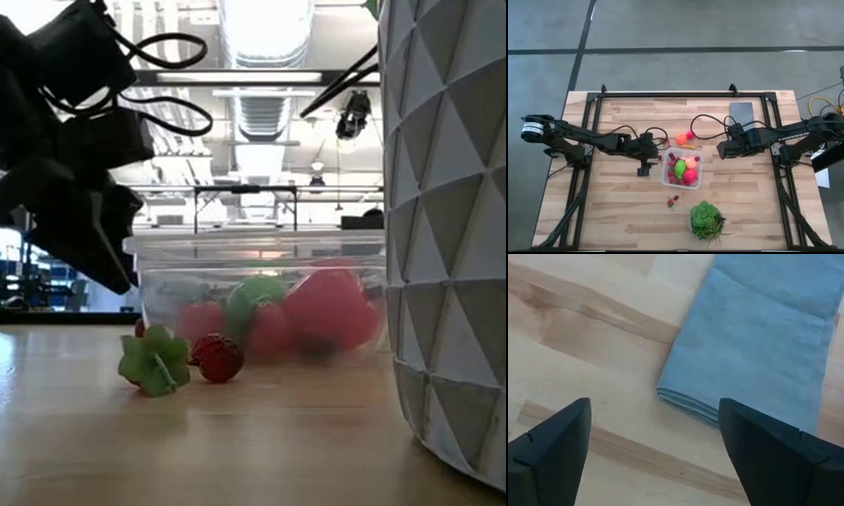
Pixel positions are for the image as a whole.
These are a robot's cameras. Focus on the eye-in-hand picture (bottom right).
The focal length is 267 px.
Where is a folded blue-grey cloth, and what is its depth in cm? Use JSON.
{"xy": [769, 325], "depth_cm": 23.0}
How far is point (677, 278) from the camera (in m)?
0.23
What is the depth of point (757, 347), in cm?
22.5
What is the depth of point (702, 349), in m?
0.22
